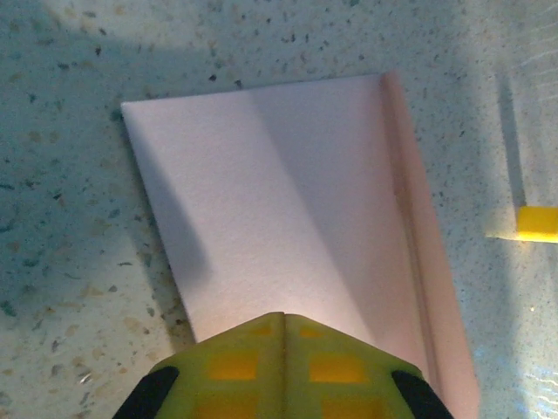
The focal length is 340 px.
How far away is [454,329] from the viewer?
0.184m

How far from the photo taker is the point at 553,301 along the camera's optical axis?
1.010ft

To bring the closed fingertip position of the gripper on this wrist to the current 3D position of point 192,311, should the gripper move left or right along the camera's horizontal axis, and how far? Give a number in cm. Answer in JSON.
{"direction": "left", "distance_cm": 2.5}

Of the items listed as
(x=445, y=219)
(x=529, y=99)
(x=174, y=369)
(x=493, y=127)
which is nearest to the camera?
(x=174, y=369)

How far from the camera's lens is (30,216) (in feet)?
0.228

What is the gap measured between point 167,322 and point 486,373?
22.1 centimetres

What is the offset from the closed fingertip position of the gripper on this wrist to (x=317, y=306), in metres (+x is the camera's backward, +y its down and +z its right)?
(-0.027, 0.000, 0.013)

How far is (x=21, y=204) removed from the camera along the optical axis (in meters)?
0.069

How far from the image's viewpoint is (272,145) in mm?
108

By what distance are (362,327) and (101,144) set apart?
113 millimetres

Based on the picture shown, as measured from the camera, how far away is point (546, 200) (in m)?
0.293

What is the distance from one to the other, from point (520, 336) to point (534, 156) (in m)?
0.142

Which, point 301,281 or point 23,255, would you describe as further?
point 301,281

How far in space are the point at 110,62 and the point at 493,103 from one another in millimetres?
230

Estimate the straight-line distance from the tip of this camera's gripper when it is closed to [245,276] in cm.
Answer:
2.0

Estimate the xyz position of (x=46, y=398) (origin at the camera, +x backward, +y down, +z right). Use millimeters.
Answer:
(-71, 40, -49)

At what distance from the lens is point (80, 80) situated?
2.95 inches

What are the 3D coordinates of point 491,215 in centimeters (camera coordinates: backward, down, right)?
(-21.8, 0.4, 13.7)

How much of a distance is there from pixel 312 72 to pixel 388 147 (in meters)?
0.050

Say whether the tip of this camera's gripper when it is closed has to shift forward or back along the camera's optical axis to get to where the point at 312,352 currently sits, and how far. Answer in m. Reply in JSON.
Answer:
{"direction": "back", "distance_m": 0.022}

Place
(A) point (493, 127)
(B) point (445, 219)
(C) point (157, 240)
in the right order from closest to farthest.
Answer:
(C) point (157, 240) → (B) point (445, 219) → (A) point (493, 127)

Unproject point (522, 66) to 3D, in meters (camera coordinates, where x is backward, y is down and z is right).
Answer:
(-0.253, -0.107, 0.184)

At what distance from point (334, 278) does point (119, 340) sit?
7.4 centimetres

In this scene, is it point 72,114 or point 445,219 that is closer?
point 72,114

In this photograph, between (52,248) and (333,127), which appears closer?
(52,248)

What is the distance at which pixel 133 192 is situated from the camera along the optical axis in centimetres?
8.2

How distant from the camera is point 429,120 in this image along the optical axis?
0.554 ft
